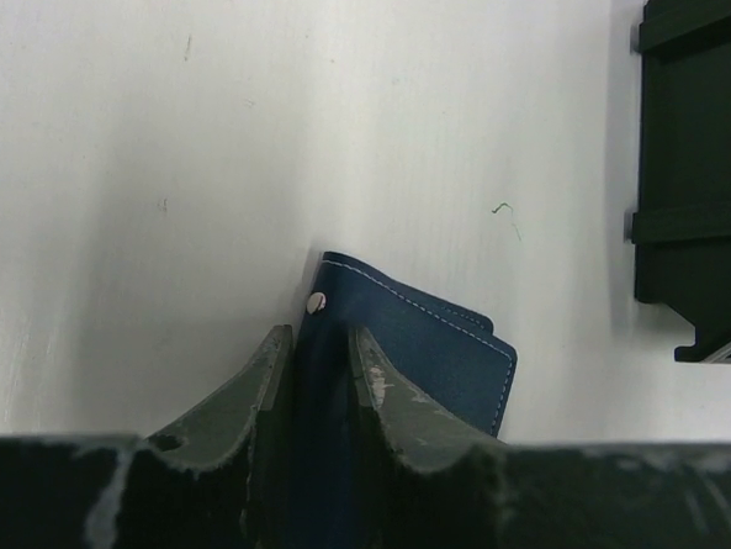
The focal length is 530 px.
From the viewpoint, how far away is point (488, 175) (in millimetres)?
200

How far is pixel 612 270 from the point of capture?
0.791 feet

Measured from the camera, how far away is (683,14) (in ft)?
0.79

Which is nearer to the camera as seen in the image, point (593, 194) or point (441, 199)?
point (441, 199)

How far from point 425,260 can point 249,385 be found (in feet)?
0.32

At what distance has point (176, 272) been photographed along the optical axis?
13.5 cm

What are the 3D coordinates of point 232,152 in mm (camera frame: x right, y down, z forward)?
(-37, -34, 145)

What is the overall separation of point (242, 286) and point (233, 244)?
0.039ft

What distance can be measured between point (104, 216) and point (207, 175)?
0.03 m

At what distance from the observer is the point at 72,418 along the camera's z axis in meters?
0.12

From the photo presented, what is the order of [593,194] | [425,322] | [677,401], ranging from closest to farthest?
[425,322] → [593,194] → [677,401]

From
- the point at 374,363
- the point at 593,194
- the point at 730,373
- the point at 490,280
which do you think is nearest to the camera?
the point at 374,363

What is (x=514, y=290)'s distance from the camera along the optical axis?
0.21m

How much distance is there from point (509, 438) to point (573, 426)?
3.7 cm

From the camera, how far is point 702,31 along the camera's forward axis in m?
0.23

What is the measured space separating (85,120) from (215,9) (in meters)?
0.05

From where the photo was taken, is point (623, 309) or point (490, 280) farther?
point (623, 309)

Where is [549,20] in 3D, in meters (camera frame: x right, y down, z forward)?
(0.075, -0.104, 0.223)

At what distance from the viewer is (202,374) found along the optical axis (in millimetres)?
138

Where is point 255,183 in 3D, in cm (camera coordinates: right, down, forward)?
(-3.1, -2.6, 14.8)

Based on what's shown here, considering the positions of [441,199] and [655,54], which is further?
[655,54]

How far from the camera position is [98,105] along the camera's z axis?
126 mm

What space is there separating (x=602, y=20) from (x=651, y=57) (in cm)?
3.2
